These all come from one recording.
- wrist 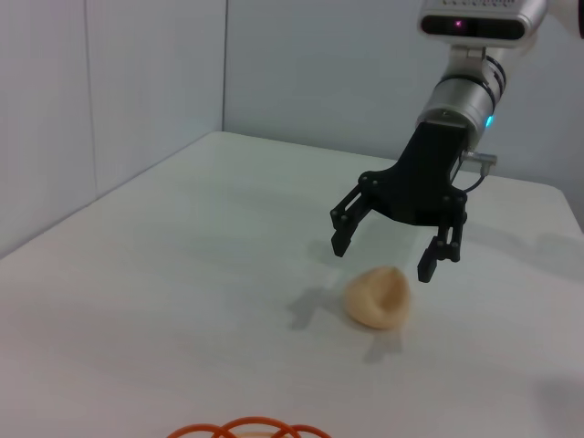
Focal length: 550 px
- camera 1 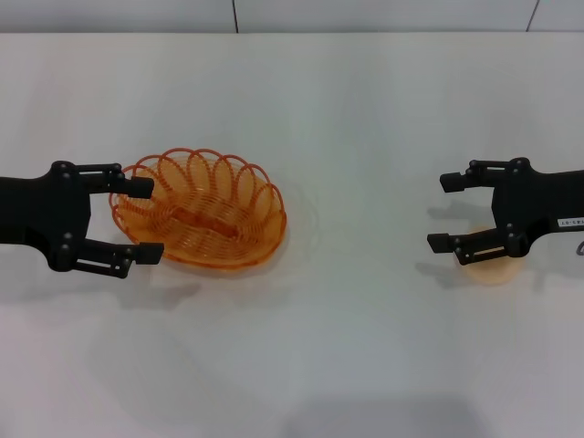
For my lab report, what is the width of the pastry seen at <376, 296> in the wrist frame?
From the image, the width of the pastry seen at <376, 296> in the wrist frame is estimated at 57 mm.

